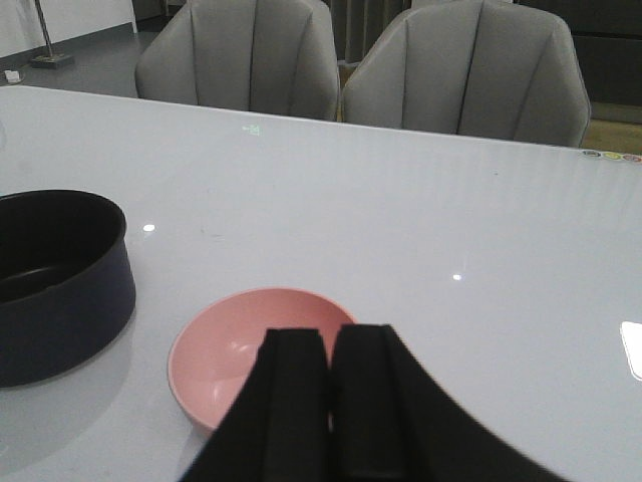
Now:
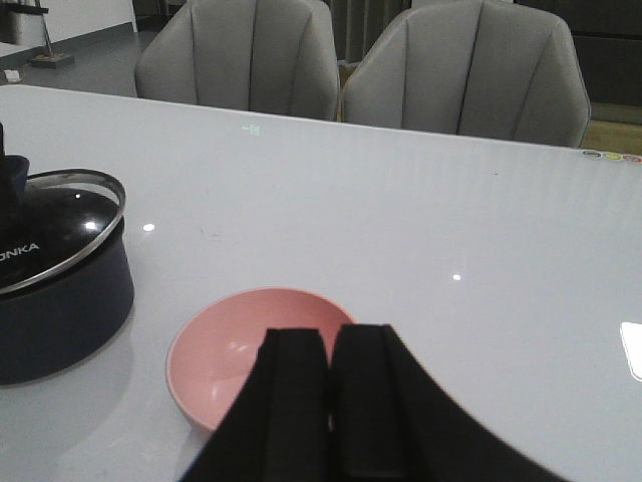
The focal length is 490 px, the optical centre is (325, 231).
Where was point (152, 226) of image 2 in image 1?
[153, 226]
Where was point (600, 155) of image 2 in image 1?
[600, 154]
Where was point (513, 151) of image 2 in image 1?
[513, 151]
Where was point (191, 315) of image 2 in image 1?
[192, 316]
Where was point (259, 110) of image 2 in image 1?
[259, 111]
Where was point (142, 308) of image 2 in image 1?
[144, 309]
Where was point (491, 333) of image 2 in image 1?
[491, 333]
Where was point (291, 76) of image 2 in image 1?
[291, 77]
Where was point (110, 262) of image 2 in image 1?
[111, 264]
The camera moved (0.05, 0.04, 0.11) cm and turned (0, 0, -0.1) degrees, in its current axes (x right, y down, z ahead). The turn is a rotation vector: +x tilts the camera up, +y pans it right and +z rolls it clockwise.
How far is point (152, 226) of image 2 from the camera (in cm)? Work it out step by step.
Same point in image 1: (153, 226)
Lens distortion: small
Corrected for the turn = (153, 226) rotated by (0, 0, 0.1) degrees = (153, 226)
Disparity in x = 153 − 152 = 1 px, too small to triangulate
Estimated depth ≈ 57.3 cm
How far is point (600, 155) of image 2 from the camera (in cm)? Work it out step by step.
Same point in image 1: (600, 154)
Lens distortion: small
Corrected for the turn = (600, 154) rotated by (0, 0, 0.1) degrees = (600, 154)
Disparity in y = 154 − 155 = -1 px, too small to triangulate
Estimated depth ≈ 74.1 cm
